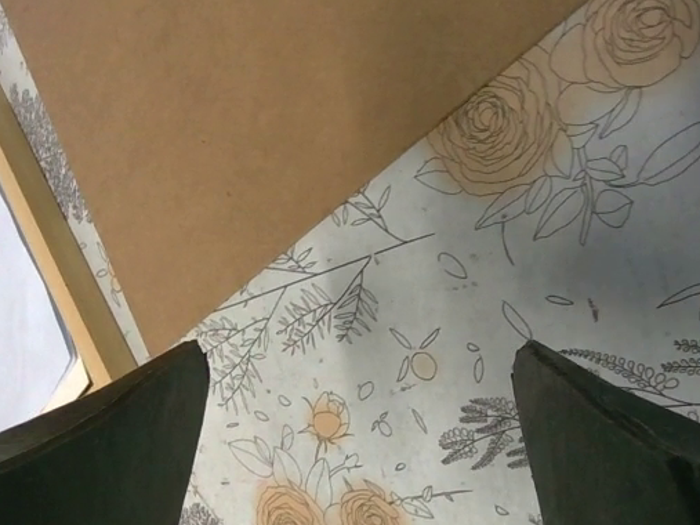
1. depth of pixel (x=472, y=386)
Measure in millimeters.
That's 176 millimeters.
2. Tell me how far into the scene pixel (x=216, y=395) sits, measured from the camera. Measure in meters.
0.249 meters.
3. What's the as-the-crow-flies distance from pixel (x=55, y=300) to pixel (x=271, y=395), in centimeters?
About 13.6 centimeters, straight-line.
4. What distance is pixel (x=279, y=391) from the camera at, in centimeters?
I'd say 22.6 centimeters.
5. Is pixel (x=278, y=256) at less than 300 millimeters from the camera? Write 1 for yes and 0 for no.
1
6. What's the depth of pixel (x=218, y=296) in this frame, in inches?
Roughly 9.4 inches.
